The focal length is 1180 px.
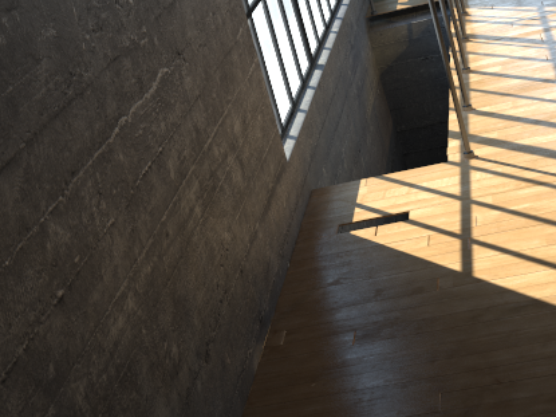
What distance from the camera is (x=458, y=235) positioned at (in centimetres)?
372

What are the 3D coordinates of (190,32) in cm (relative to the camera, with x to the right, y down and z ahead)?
(-24, -49, 328)

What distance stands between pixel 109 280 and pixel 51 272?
0.86 feet

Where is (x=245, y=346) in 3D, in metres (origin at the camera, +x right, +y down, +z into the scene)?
(-0.09, 0.36, 3.23)

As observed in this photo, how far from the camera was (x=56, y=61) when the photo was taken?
2.32 meters

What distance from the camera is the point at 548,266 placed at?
3366 millimetres

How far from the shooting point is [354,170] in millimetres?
5474

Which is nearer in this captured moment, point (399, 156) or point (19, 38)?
point (19, 38)

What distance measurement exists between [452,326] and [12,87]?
1.53m

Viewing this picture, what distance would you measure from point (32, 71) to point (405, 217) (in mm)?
4801

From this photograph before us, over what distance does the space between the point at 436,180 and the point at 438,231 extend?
0.45 m

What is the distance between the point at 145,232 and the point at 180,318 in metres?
0.24

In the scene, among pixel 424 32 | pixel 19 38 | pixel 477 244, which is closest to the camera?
pixel 19 38

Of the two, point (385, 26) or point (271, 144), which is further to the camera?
point (385, 26)

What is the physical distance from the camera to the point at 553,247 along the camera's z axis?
3466mm

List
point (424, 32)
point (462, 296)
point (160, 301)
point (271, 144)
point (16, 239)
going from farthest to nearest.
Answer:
point (424, 32) > point (271, 144) > point (462, 296) > point (160, 301) > point (16, 239)

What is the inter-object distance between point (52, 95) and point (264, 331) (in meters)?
1.36

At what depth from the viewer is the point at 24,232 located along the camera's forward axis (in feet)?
6.76

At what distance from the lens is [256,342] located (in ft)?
11.0

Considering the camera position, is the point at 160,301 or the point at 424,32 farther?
the point at 424,32

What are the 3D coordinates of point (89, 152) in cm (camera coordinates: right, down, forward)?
(-38, -11, 241)

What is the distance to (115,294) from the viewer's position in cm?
241

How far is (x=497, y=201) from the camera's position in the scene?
12.7 ft
